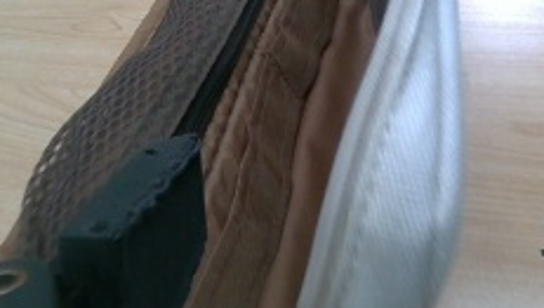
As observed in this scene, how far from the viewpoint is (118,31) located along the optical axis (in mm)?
291

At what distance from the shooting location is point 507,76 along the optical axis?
0.712ft

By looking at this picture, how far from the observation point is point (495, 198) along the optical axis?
18.0 centimetres

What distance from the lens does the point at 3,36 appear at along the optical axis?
0.308 metres

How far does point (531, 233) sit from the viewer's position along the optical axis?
6.65 inches

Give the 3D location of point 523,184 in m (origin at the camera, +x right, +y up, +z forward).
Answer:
(0.094, -0.012, 0.181)

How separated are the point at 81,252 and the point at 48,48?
0.255m

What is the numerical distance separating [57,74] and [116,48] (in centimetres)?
3.2

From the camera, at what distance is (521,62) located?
221mm

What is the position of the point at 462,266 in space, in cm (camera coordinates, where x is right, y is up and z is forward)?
(6.4, -3.8, 16.7)

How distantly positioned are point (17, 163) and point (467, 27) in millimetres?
218

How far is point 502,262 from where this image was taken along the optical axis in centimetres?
16.5

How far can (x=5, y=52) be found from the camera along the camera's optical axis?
0.974ft

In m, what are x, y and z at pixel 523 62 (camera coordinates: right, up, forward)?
(0.115, 0.042, 0.221)

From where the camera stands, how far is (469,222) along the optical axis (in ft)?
0.579
